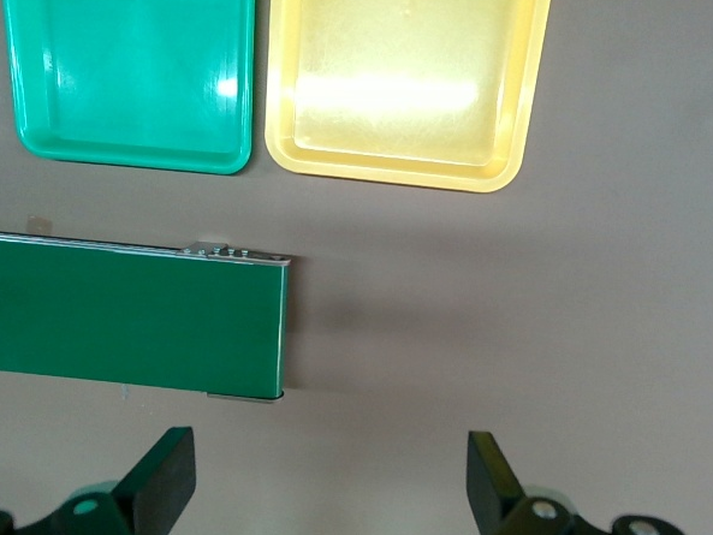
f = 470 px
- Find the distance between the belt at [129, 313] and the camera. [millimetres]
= 493
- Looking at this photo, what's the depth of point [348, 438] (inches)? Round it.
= 23
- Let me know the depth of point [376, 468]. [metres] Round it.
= 0.60
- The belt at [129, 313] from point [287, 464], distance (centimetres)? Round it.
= 28
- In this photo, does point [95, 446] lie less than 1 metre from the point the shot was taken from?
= yes
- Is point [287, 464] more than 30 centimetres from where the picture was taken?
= yes
